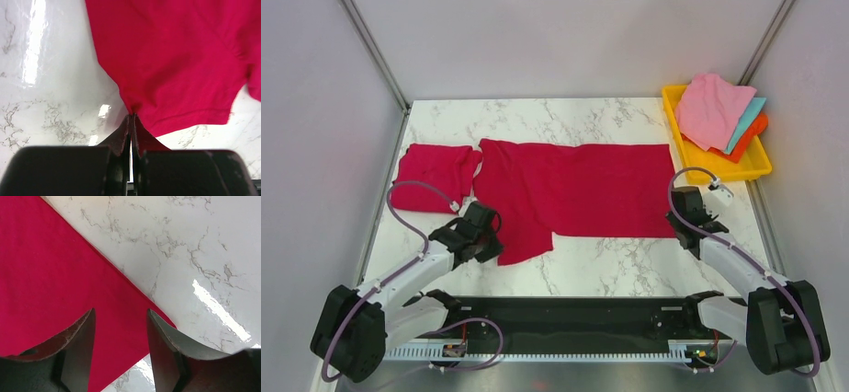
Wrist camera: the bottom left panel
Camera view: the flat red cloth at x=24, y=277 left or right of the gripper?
left

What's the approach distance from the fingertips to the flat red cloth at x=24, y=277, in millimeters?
~66 mm

